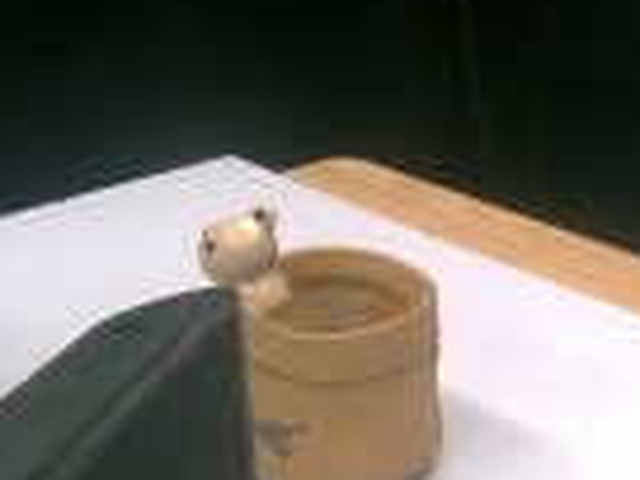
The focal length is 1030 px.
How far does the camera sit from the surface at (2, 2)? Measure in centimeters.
133.4 centimeters or so.
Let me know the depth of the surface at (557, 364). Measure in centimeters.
About 47.4 centimeters from the camera.
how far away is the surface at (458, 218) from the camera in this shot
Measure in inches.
27.3 inches.
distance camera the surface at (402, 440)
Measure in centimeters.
Its depth is about 38.1 centimeters.
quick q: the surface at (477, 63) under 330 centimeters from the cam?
yes
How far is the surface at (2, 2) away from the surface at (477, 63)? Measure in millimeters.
Just about 680 millimeters.
